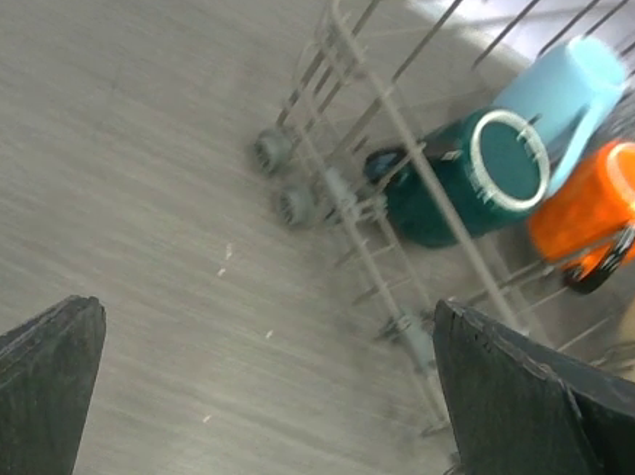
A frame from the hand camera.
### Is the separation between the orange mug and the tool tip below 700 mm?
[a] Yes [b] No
a

